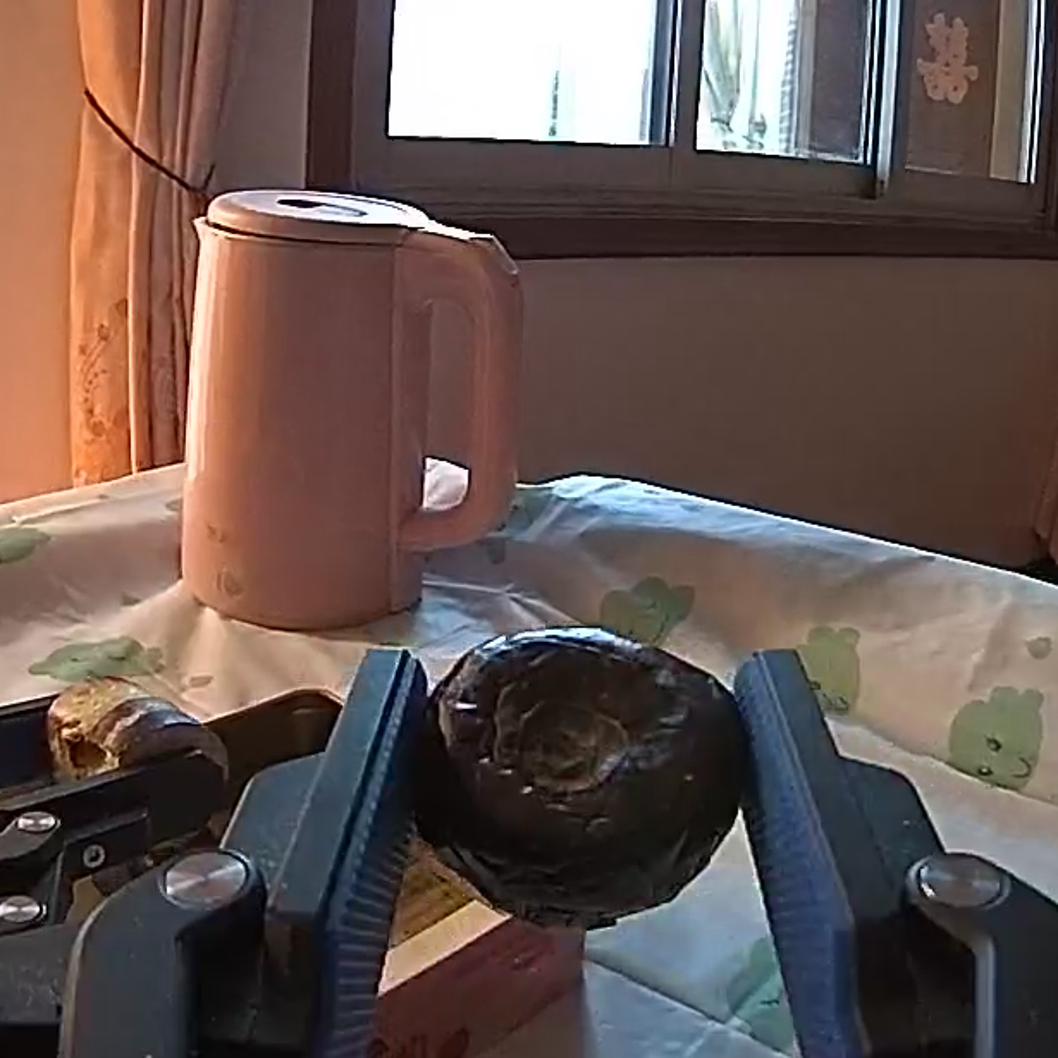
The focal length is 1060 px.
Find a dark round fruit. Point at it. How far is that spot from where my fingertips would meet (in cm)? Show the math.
Where the fingertips would meet: at (579, 694), depth ≈ 12.9 cm
Dark round fruit: at (582, 766), depth ≈ 10.4 cm
Forward = object depth - fingertip depth = 10.4 - 12.9 = -2.5 cm
Right of the fingertips ≈ 0.0 cm
Down from the fingertips ≈ 0.1 cm
Straight-line distance = sqrt(forward^2 + right^2 + down^2) = sqrt((-2.5)^2 + 0.0^2 + 0.1^2) = 2.5 cm
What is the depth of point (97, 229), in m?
1.04
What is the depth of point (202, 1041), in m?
0.06
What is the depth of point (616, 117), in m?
1.60
